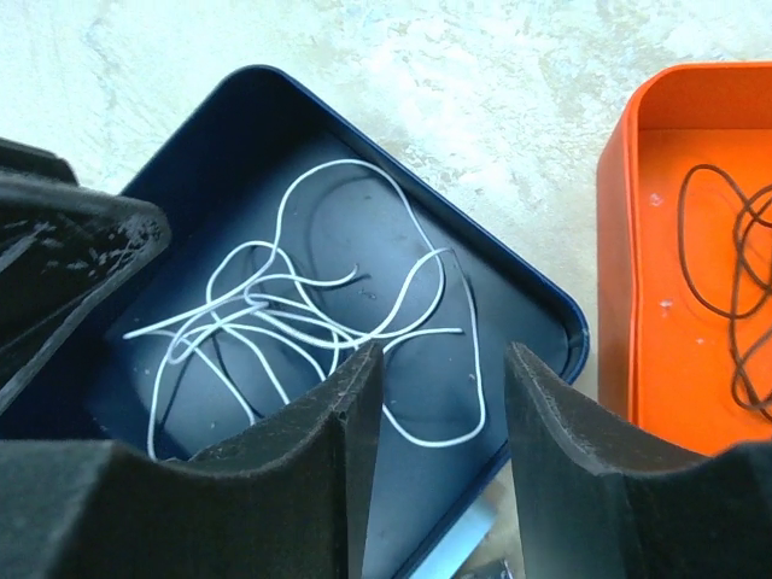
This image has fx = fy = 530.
### how far in front of the tool tip is the orange tray at pixel column 616, row 241, along the approach
Tell me briefly.
Estimated 6.9 cm.

### to reach the orange tray at pixel column 616, row 241 do the jaws go right? Yes or no?
yes

